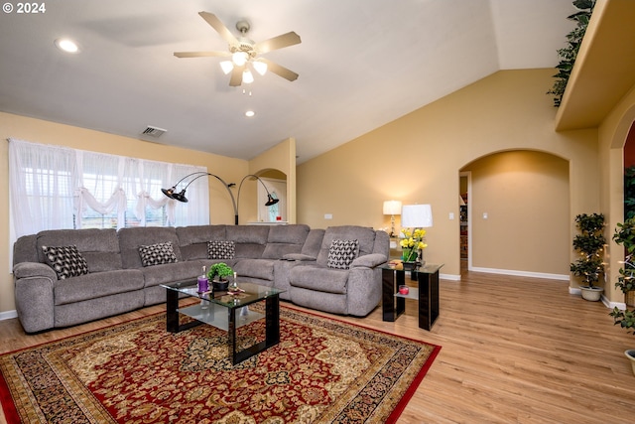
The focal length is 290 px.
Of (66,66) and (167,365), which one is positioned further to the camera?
(66,66)

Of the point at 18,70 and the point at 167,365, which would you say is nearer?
the point at 167,365

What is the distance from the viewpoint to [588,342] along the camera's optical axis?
2.59m

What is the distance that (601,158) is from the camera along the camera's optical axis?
153 inches

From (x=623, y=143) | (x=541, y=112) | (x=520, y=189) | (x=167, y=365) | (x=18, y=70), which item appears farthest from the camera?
(x=520, y=189)

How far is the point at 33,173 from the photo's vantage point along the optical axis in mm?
3551

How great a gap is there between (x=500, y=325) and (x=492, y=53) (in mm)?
3673

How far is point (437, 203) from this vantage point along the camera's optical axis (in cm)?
525

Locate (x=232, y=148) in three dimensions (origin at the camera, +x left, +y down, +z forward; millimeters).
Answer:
(1597, -1196, 5531)

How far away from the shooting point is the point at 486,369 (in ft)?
6.99

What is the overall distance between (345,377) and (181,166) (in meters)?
4.44

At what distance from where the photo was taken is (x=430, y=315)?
2.86m

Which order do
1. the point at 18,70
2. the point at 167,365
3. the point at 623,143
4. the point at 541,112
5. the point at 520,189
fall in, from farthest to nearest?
the point at 520,189 → the point at 541,112 → the point at 623,143 → the point at 18,70 → the point at 167,365

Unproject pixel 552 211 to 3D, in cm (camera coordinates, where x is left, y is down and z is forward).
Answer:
(-414, -2, 518)

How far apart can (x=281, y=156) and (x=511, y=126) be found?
3.89m

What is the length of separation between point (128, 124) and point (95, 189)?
102 centimetres

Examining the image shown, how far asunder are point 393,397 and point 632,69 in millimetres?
3260

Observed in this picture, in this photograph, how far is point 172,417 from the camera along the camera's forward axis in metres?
1.63

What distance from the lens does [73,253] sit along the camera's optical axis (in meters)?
3.37

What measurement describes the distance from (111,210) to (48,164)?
902 millimetres

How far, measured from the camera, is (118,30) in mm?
2557

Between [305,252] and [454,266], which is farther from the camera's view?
[454,266]

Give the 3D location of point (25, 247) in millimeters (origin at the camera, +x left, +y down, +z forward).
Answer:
(3251, 397, 3268)
